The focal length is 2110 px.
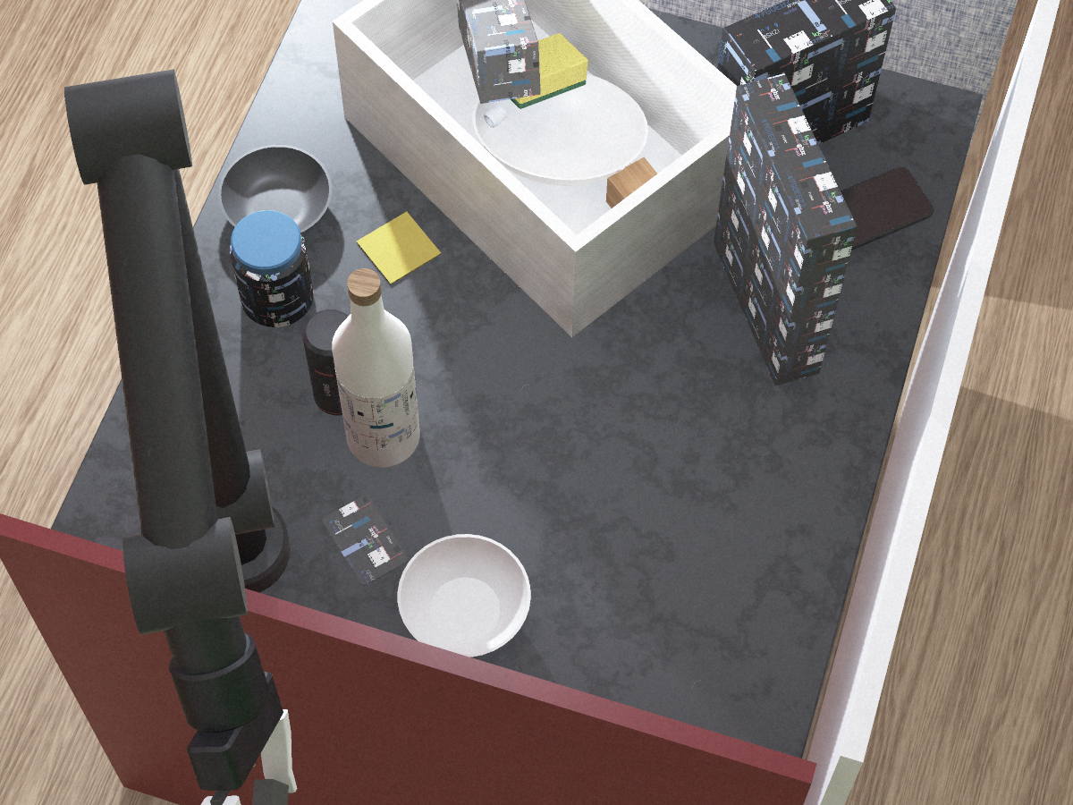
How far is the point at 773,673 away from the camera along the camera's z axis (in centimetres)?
205.6

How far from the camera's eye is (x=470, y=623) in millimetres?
2074

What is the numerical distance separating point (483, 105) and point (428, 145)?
4.84 inches

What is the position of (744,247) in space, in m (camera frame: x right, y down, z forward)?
(0.214, -0.160, 2.171)

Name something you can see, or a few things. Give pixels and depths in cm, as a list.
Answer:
- box (815, 56): 218.5 cm

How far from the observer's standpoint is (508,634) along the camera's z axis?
204.3 centimetres

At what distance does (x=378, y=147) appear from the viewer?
2.337 m

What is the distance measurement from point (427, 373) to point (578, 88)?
38.7 centimetres

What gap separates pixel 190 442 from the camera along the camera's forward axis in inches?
62.06

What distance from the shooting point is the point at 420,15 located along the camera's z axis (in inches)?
90.59

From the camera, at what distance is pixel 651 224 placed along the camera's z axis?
2168 millimetres

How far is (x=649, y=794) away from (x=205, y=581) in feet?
2.105

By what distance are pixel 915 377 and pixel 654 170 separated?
2.180 feet

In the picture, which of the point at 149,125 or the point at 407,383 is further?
the point at 407,383

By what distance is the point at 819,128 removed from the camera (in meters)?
2.319

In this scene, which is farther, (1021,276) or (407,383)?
(1021,276)

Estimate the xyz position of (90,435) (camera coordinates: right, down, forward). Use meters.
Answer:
(-0.614, 0.045, 2.909)

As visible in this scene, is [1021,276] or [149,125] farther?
[1021,276]
